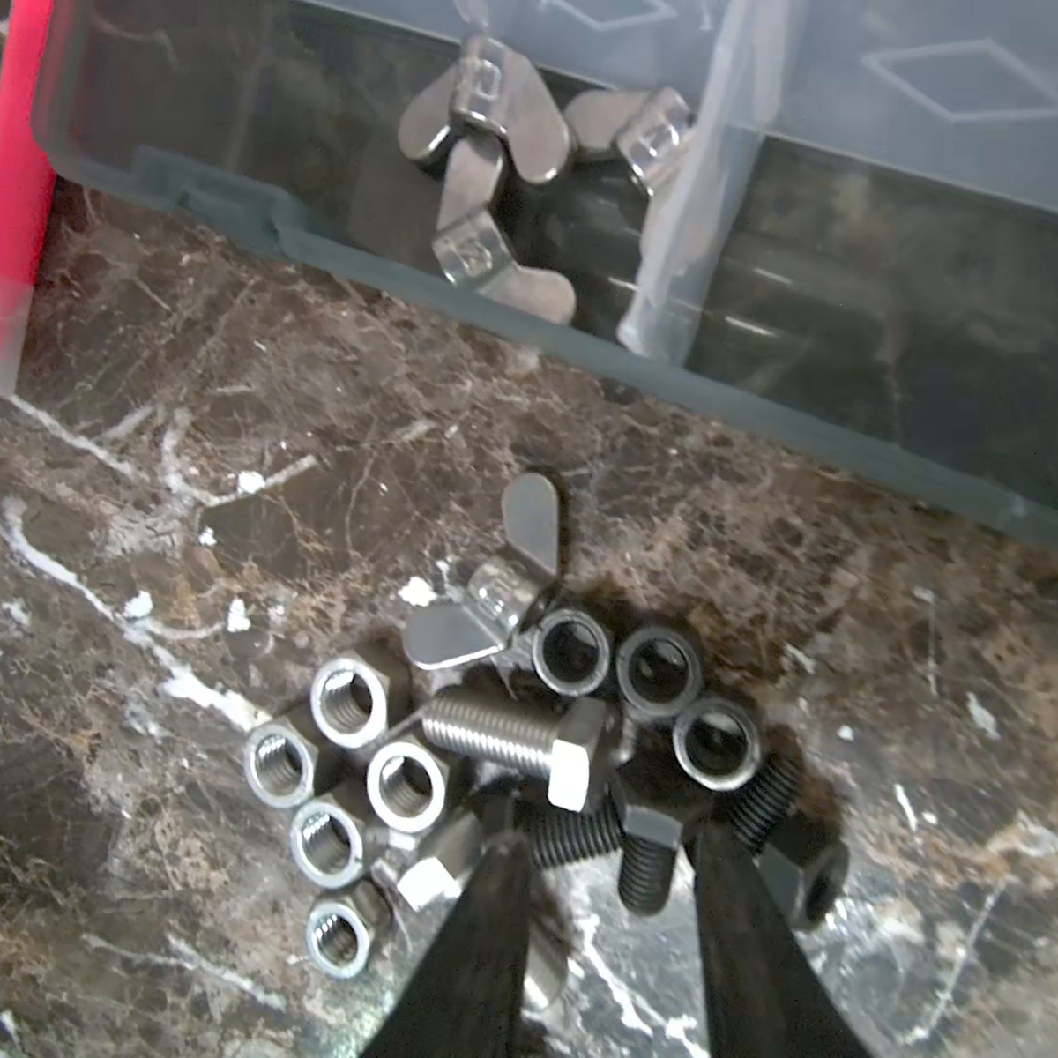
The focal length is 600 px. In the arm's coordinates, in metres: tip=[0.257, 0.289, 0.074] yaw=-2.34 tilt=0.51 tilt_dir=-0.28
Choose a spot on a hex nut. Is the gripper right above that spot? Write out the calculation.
Hex nut: at (805, 857)
Where the gripper would land: (663, 742)
Error right in the image ~ 0.032 m
Error up in the image ~ -0.019 m
Image right, in the arm's axes = (cos(yaw), sin(yaw)) = (cos(-2.34), sin(-2.34)) = (-0.696, -0.718)
Image up, in the arm's axes = (-sin(yaw), cos(yaw)) = (0.718, -0.696)
Move = error right * image right + error up * image up = 0.032 * (-0.696, -0.718) + (-0.019) * (0.718, -0.696) = (-0.036, -0.010) m
Target = tip + move = (0.257, 0.289) + (-0.036, -0.010) = (0.221, 0.279) m
Length of the move = sqrt((-0.036)**2 + (-0.010)**2) = 0.037 m
Lined up (within 0.02 m)? 0.037 >= 0.02, so no
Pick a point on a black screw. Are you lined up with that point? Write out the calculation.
Black screw: at (646, 861)
Where the gripper would land: (663, 742)
Error right in the image ~ -0.004 m
Error up in the image ~ -0.026 m
Image right, in the arm's axes = (cos(yaw), sin(yaw)) = (cos(-2.34), sin(-2.34)) = (-0.696, -0.718)
Image up, in the arm's axes = (-sin(yaw), cos(yaw)) = (0.718, -0.696)
Move = error right * image right + error up * image up = -0.004 * (-0.696, -0.718) + (-0.026) * (0.718, -0.696) = (-0.016, 0.021) m
Target = tip + move = (0.257, 0.289) + (-0.016, 0.021) = (0.241, 0.310) m
Length of the move = sqrt((-0.016)**2 + 0.021**2) = 0.026 m
Lined up (within 0.02 m)? 0.026 >= 0.02, so no
